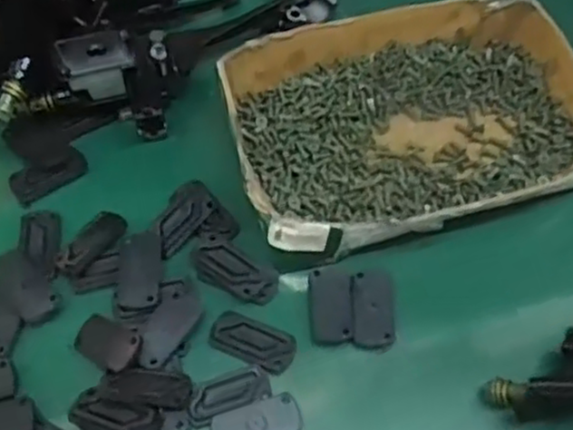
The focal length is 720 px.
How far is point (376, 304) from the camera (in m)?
0.42
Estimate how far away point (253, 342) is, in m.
0.41
